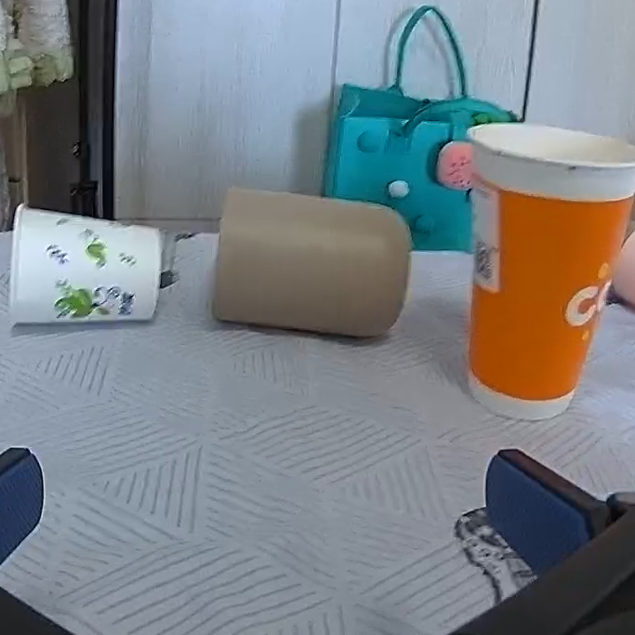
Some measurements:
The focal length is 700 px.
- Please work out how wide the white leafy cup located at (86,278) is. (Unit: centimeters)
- Around 5.7 cm, I'd say.
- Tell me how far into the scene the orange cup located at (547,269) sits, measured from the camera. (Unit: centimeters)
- That's 28.7 cm.
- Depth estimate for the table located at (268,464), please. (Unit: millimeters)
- About 285 mm.
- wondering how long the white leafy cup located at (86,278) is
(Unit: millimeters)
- It comes to about 81 mm.
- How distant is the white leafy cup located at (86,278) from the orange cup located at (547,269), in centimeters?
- Roughly 22.6 cm.
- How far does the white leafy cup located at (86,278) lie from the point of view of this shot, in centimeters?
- About 35.4 cm.
